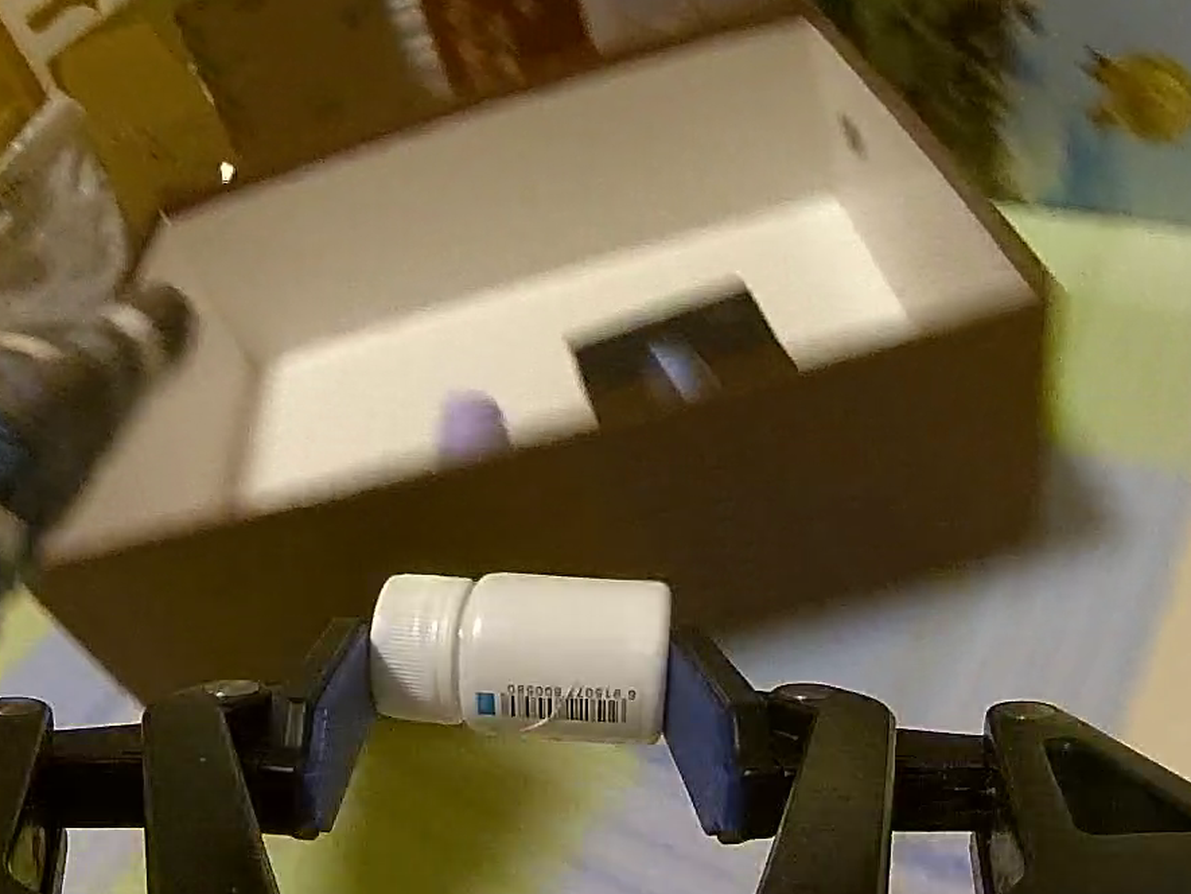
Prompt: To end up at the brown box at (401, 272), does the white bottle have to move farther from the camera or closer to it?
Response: Farther

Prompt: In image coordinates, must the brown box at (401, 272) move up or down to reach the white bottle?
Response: Down

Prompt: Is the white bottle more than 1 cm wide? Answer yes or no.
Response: Yes

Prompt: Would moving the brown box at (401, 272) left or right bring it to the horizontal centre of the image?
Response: Right

